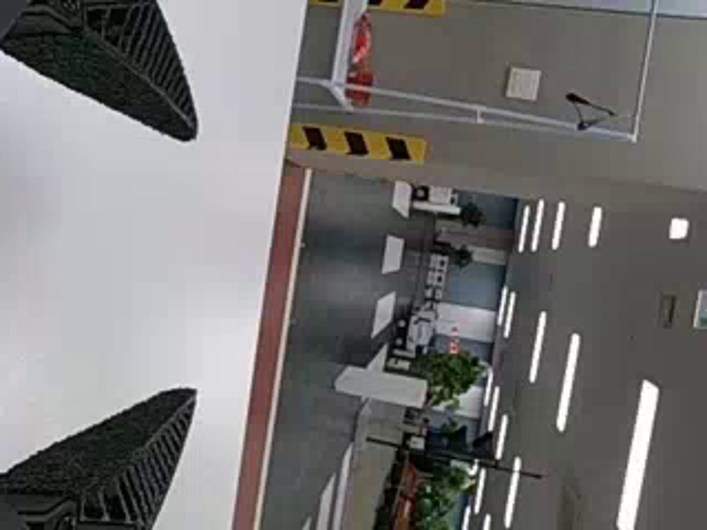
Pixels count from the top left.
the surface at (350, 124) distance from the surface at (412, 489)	1110 centimeters
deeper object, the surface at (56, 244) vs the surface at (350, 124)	the surface at (350, 124)
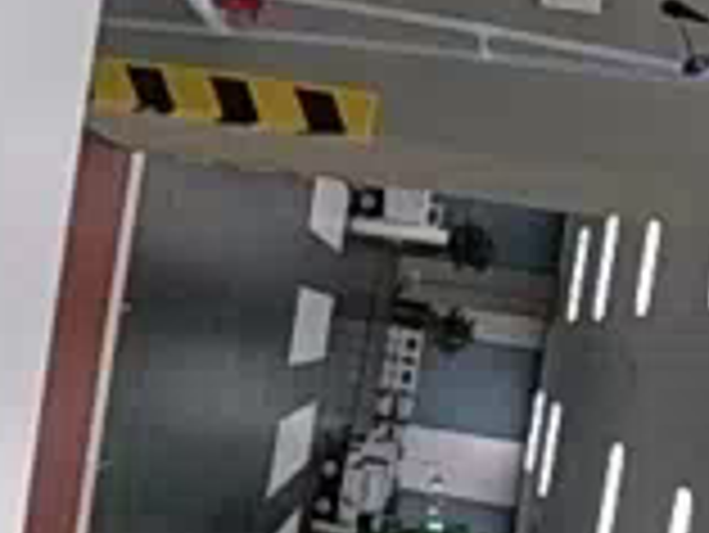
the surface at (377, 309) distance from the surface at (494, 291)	291 centimeters
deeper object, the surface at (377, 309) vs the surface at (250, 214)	the surface at (377, 309)
